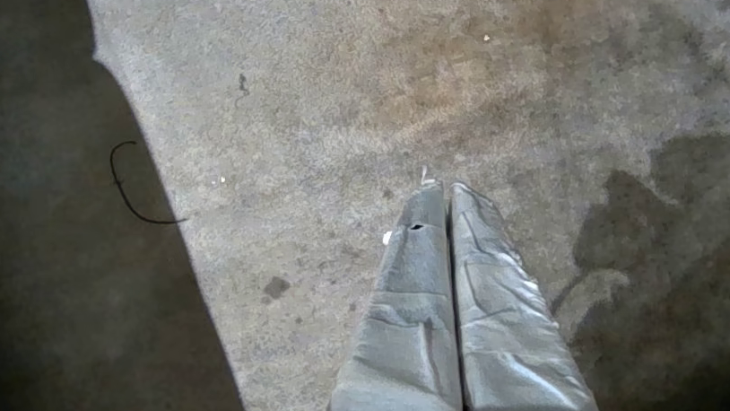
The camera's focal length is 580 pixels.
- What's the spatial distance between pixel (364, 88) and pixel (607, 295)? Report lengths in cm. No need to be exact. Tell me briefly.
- Best guess: 29 cm.
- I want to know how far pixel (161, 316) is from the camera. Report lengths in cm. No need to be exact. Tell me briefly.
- Maybe 55 cm.
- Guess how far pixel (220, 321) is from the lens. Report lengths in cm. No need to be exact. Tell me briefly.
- 55 cm, roughly.
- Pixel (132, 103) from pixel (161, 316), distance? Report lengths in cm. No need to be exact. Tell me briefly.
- I get 20 cm.
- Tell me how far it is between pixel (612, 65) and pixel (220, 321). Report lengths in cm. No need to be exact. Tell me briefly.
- 43 cm or so.
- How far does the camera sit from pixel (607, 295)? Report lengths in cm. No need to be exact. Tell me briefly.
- Somewhere near 52 cm.
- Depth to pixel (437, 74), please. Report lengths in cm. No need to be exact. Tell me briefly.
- I'd estimate 52 cm.
